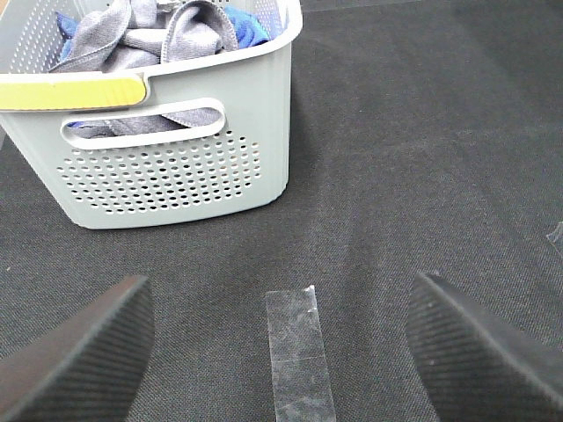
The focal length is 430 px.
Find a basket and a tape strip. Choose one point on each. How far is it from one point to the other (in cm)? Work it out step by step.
Basket: pixel (158, 175), depth: about 37.6 cm
Tape strip: pixel (300, 352), depth: about 35.6 cm
Offset in the image plane: about 18.9 cm
Depth offset = 37.6 - 35.6 = 2.0 cm
Straight-line distance = sqrt(offset in the image plane^2 + depth offset^2) = sqrt(18.9^2 + 2.0^2) = 19.0 cm
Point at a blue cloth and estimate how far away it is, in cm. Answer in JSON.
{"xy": [252, 26], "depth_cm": 54.7}
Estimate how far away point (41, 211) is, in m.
0.456
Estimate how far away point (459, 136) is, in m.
0.512
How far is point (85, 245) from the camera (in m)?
0.427
